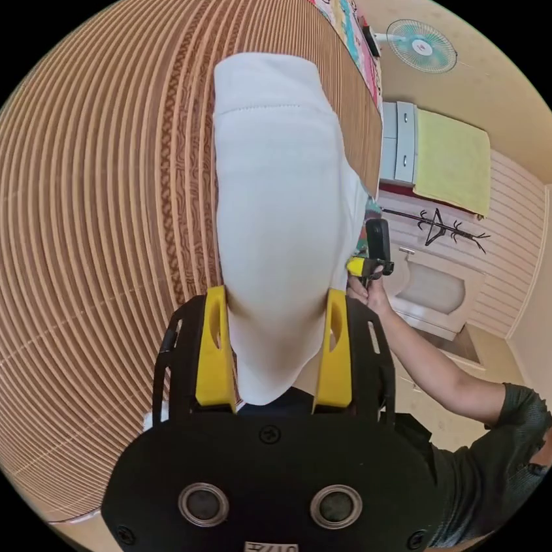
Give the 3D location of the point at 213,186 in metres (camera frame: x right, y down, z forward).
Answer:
(-0.064, -0.092, 0.169)

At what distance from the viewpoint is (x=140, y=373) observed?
5.55 inches

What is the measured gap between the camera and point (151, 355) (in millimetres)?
153

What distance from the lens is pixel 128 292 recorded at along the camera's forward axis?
12.9cm

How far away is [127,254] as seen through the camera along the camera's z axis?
0.12 meters

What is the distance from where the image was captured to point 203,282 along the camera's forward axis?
19.2 cm

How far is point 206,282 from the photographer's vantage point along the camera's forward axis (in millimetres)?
195

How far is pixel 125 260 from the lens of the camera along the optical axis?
0.12 metres

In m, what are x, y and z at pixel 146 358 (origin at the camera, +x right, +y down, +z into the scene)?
(-0.135, 0.083, 0.149)

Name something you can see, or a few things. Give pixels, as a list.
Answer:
- yellow cloth (452, 161)
- striped bamboo mat (80, 232)
- wall fan (421, 45)

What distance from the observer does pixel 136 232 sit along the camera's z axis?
0.12m
